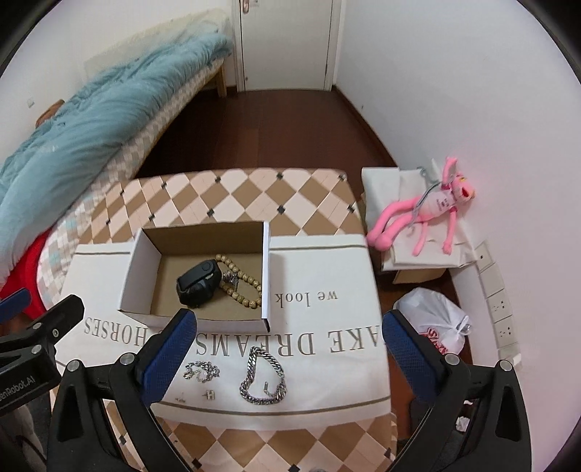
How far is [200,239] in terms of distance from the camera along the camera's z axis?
0.286m

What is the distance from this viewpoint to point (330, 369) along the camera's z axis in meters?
0.239

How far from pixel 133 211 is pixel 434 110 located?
3.463 ft

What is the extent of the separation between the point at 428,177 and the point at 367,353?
772mm

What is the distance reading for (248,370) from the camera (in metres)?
0.235

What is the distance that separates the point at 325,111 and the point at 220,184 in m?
1.541

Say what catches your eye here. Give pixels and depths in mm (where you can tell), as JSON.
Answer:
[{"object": "black watch", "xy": [199, 282], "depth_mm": 244}, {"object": "open cardboard box", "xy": [138, 275], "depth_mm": 244}, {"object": "white plastic bag", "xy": [435, 320], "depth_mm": 545}, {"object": "thick silver chain", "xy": [261, 378]}, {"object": "pink plush toy", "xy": [431, 214], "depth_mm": 649}, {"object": "thinner silver chain", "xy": [202, 371]}]

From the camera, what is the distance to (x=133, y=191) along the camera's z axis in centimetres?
39.2

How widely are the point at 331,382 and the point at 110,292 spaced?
0.356m

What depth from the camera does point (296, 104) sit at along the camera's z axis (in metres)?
1.581

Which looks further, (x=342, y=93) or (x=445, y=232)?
(x=342, y=93)

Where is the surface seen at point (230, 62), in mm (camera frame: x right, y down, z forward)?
(-540, -1690, 1488)

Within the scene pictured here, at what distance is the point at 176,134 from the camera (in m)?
1.326

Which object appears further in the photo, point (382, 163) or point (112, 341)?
point (382, 163)

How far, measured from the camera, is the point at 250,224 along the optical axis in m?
0.268

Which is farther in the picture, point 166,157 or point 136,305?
point 166,157

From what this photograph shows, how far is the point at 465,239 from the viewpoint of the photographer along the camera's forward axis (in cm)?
58.9

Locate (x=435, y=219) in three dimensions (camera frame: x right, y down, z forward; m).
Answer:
(0.526, -0.098, 0.673)
